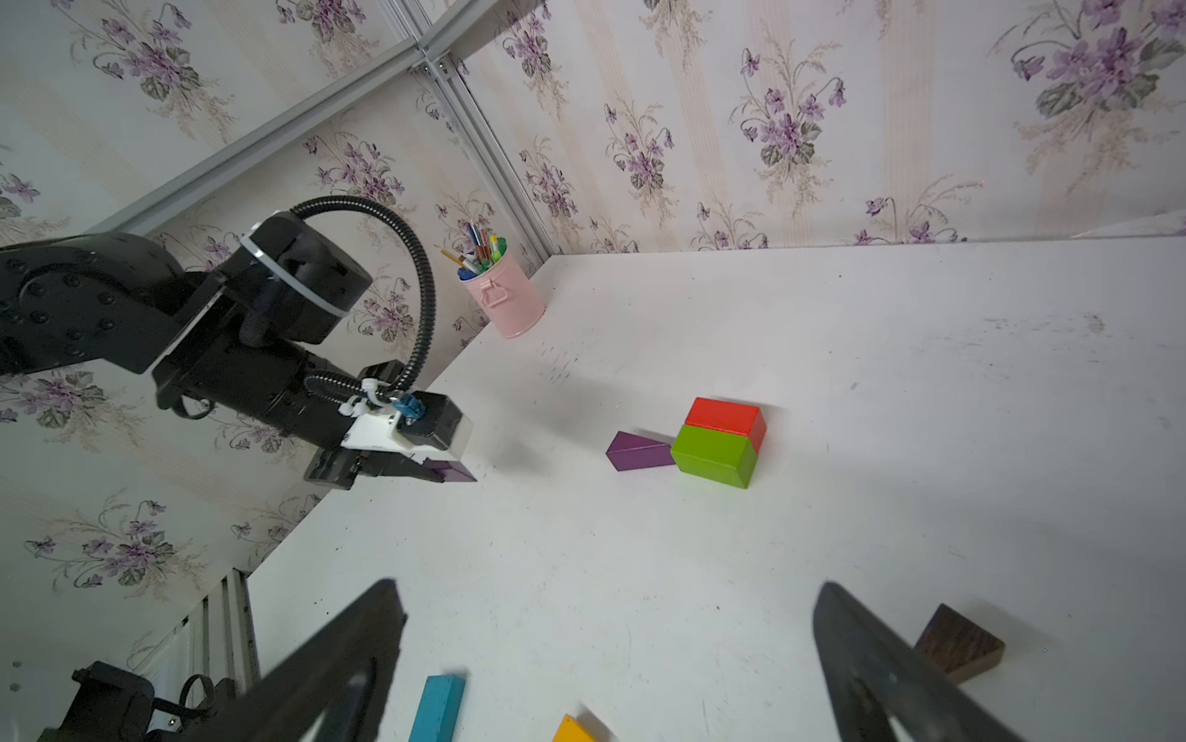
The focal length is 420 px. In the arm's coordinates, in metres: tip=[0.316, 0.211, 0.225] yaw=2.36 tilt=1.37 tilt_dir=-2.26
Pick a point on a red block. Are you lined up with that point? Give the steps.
Red block: pixel (735, 418)
Going straight down, the gripper lands: below the picture
Offset right in the picture: about 0.035 m
Offset up in the picture: about 0.206 m
Picture right, in the arm's axes = (cos(yaw), sin(yaw)) = (cos(2.36), sin(2.36)) = (-0.710, 0.704)
Picture up, in the arm's axes = (-sin(yaw), cos(yaw)) = (-0.704, -0.710)
Move = offset right * picture right + offset up * picture up = 0.035 * (-0.710, 0.704) + 0.206 * (-0.704, -0.710) = (-0.170, -0.122) m
Goal = tip + move = (0.316, 0.211) + (-0.170, -0.122) = (0.146, 0.089) m
Distance to move = sqrt((-0.170)^2 + (-0.122)^2) = 0.209 m
Lined up (within 0.02 m)? 0.209 >= 0.02, so no
